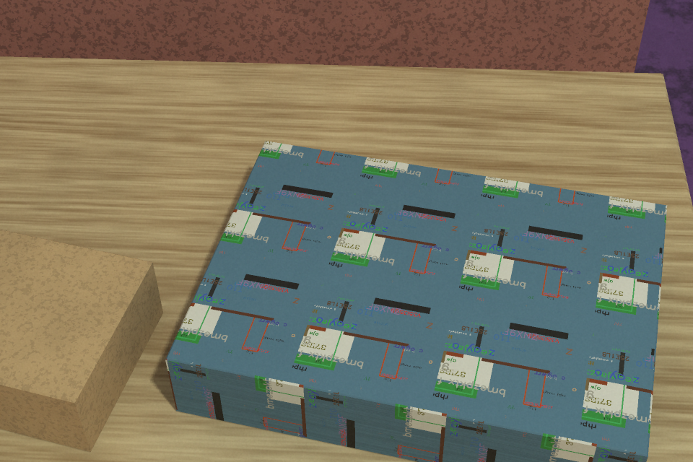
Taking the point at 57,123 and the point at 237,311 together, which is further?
the point at 57,123

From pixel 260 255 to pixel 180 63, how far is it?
216 mm

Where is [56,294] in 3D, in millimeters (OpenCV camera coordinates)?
(-134, 30, 514)

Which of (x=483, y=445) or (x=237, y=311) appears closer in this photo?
(x=483, y=445)

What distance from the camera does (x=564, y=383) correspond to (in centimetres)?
47.4

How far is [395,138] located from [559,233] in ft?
0.472

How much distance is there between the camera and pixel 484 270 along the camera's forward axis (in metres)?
0.519

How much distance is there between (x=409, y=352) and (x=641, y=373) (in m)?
0.100

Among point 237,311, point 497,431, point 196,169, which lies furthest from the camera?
point 196,169

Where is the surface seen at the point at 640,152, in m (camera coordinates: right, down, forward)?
(0.168, -0.045, 0.634)

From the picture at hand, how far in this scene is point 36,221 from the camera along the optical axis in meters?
0.602

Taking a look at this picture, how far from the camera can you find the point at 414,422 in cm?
47.3

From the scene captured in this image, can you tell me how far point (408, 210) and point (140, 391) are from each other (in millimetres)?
156

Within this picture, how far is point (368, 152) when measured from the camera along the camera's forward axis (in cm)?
63.7

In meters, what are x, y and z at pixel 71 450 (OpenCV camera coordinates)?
(-0.124, 0.099, 0.501)

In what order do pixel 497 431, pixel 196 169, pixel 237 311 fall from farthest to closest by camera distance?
pixel 196 169 → pixel 237 311 → pixel 497 431

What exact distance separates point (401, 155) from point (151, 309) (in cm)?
17.9

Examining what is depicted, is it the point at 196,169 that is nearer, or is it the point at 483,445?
the point at 483,445

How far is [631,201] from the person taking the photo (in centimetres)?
54.9

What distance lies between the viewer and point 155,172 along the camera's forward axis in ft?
2.061

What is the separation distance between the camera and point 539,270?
519 millimetres

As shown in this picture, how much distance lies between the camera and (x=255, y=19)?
81.0 centimetres

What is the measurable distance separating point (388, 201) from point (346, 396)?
11.8 cm
